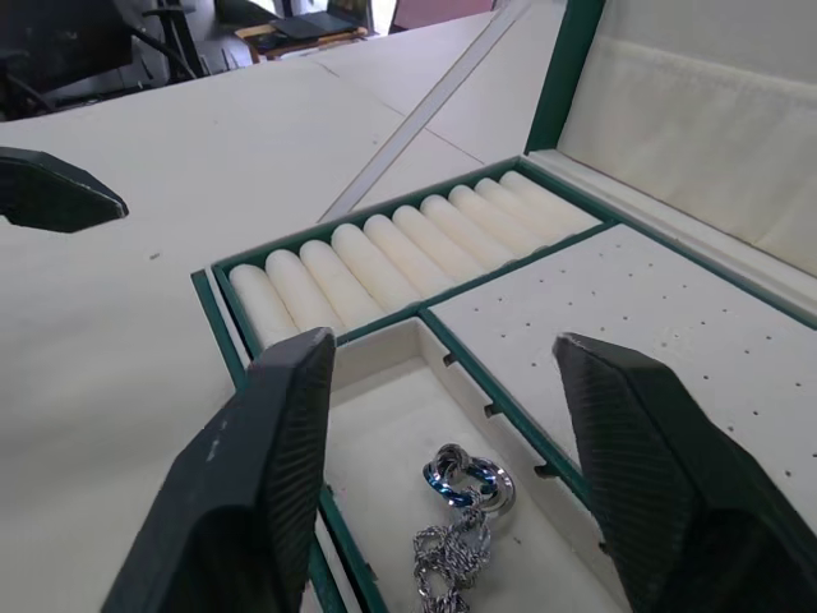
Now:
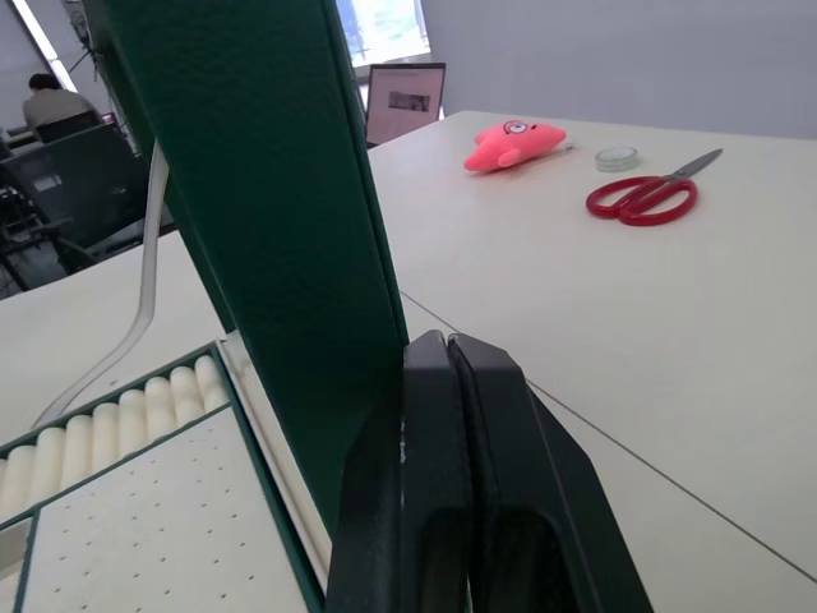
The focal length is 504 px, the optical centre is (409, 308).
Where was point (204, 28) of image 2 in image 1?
moved
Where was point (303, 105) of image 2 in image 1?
moved
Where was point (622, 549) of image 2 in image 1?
on the gripper
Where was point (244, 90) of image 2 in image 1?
moved
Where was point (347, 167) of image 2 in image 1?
moved
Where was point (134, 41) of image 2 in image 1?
moved
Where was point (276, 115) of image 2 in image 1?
moved
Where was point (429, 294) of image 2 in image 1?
hidden
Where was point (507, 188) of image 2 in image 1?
hidden
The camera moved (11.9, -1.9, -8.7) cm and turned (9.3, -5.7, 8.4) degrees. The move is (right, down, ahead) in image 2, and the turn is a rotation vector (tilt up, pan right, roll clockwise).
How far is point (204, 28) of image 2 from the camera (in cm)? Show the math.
Same point in image 1: it moved, so can't triangulate
Estimated depth ≈ 6.4 cm
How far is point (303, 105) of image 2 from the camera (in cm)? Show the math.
Same point in image 1: it moved, so can't triangulate
Estimated depth ≈ 7.1 cm
